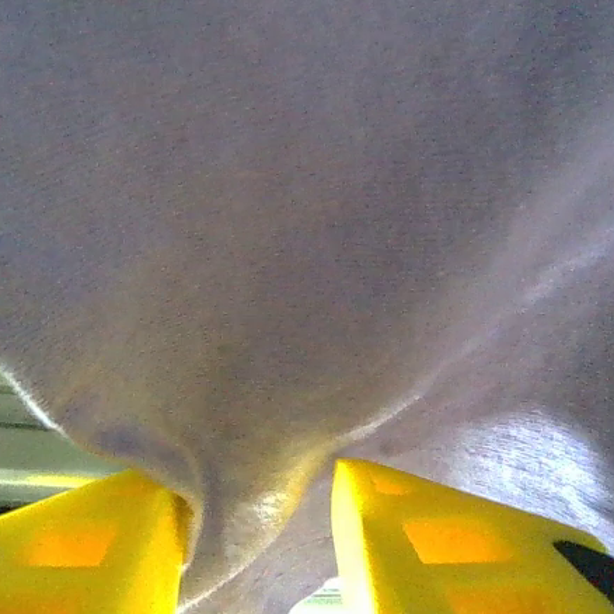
Relative to the gripper's fingertips, the t-shirt at (233, 220) is positioned zero centimetres to the left, five centimetres up and one centimetre back.
